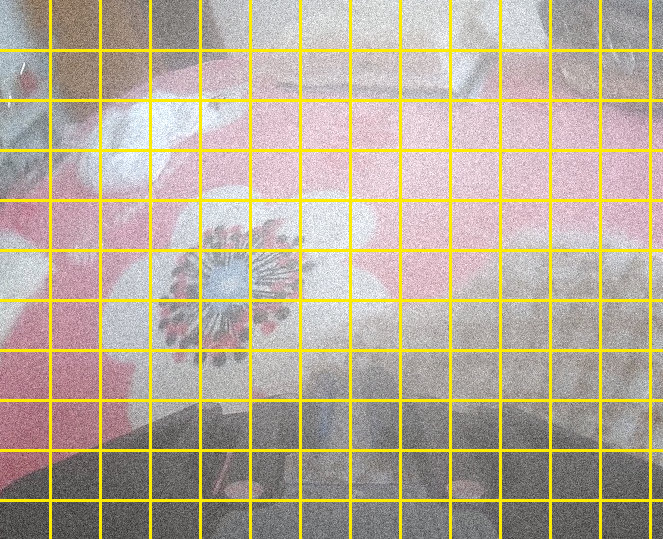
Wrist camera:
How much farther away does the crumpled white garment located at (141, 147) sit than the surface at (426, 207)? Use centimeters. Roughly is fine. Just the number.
14

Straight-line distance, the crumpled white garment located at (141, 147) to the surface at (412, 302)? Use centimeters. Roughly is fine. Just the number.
39

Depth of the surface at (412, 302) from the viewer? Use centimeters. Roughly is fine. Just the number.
22

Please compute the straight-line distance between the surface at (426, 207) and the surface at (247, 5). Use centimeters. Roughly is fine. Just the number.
169

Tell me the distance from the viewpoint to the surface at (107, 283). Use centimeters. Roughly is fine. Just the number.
30

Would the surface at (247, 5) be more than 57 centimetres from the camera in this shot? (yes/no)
Yes

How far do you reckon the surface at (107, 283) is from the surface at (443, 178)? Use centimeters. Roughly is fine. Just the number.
31

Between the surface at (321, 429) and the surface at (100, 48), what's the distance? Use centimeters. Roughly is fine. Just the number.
238

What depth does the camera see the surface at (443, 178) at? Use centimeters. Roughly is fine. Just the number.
29

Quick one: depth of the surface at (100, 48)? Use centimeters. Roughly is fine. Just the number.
157

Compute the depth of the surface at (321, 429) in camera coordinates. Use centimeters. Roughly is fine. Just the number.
9

